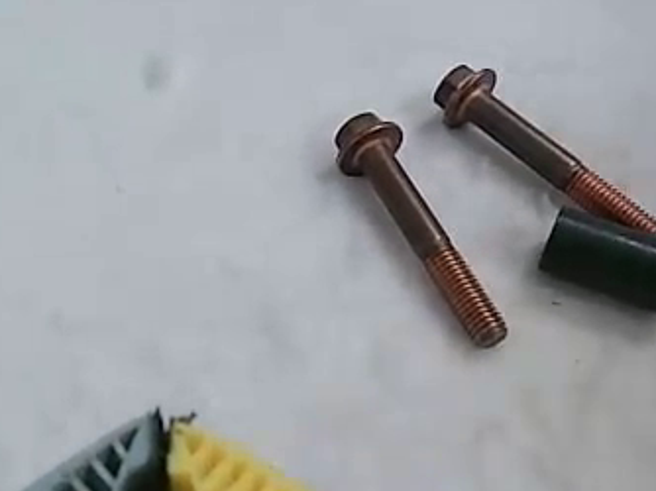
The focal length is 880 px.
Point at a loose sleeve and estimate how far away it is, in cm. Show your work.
Location: (615, 264)
Endpoints: (606, 296), (627, 231)
Span in pixels = √((627 − 606)² + (296 − 231)²) = 68 px
Real span ≈ 1.7 cm
Distance = focal length × real span / span in pixels = 880 × 1.7 / 68 = 22.0 cm
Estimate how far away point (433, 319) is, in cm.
22.8
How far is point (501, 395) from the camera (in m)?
0.214
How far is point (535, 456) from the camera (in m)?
0.205
